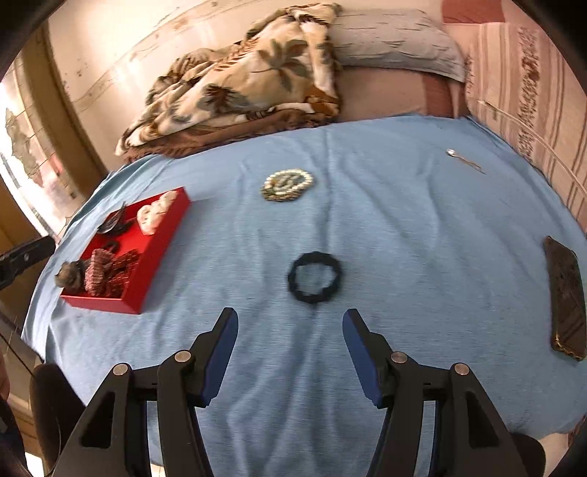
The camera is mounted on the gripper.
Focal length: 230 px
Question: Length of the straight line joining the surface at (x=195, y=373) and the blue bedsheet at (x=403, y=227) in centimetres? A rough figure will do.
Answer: about 24cm

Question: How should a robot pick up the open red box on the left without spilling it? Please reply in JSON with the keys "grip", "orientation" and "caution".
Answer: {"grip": "hold the box firmly by its side wall", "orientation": "keep it level with the open side up", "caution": "lift slowly so the loose items inside don't fall out"}

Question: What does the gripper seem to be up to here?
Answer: It seems to be tidying small items on a bed, perhaps gathering them into an open container.

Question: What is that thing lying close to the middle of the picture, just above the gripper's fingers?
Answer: It is a dark, ring-shaped item that looks like a soft band or hair tie.

